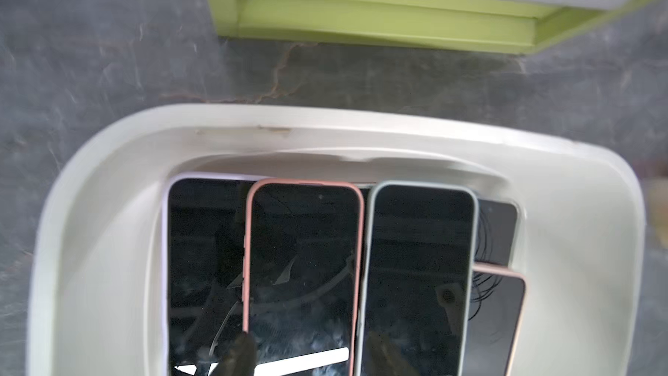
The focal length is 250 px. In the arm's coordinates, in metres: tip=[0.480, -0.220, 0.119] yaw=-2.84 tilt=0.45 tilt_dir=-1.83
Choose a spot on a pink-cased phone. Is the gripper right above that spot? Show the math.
Pink-cased phone: pixel (261, 183)
Where the gripper would land: (283, 273)
Gap right in the image ≈ -0.013 m
Gap up in the image ≈ 0.054 m
Image right, in the arm's axes = (cos(yaw), sin(yaw)) = (cos(-2.84), sin(-2.84)) = (-0.955, -0.297)
Image up, in the arm's axes = (-sin(yaw), cos(yaw)) = (0.297, -0.955)
Move = gap right × image right + gap up × image up = -0.013 × (-0.955, -0.297) + 0.054 × (0.297, -0.955) = (0.028, -0.048) m
Goal = tip + move = (0.480, -0.220) + (0.028, -0.048) = (0.508, -0.268) m
Distance to move = √(0.028² + (-0.048)²) = 0.056 m
Lined up (within 0.02 m)? 0.056 ≥ 0.02, so no
